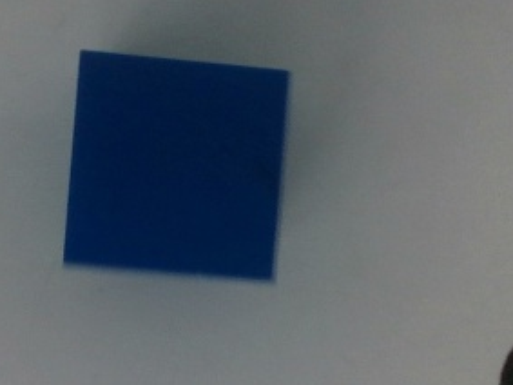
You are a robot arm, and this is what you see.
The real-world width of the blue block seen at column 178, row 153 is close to 47 mm.
